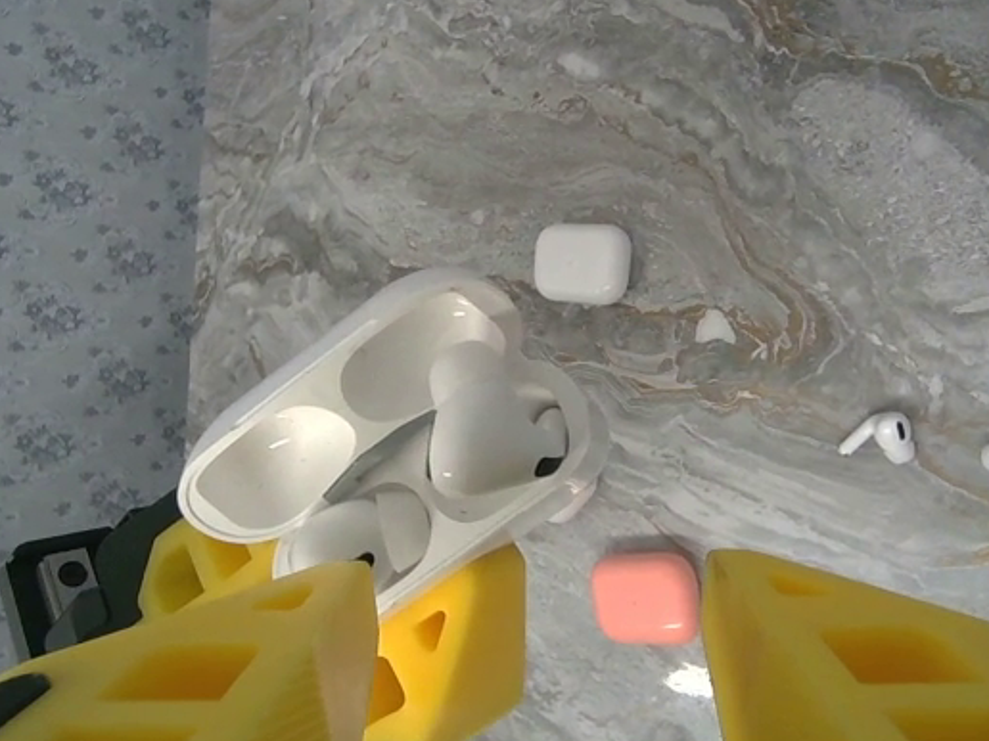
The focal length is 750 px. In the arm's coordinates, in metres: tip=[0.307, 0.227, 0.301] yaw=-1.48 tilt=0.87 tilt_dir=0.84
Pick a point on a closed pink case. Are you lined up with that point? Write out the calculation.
Closed pink case: at (643, 596)
Spot straight below the gripper: (961, 462)
Offset right in the image ≈ -0.147 m
Offset up in the image ≈ -0.068 m
Image right, in the arm's axes = (cos(yaw), sin(yaw)) = (cos(-1.48), sin(-1.48)) = (0.091, -0.996)
Image up, in the arm's axes = (-sin(yaw), cos(yaw)) = (0.996, 0.091)
Move = offset right × image right + offset up × image up = -0.147 × (0.091, -0.996) + (-0.068) × (0.996, 0.091) = (-0.081, 0.140) m
New position = tip + move = (0.307, 0.227) + (-0.081, 0.140) = (0.226, 0.367) m
Distance to move = √((-0.081)² + 0.140²) = 0.162 m
Lined up (within 0.02 m)? 0.162 ≥ 0.02, so no
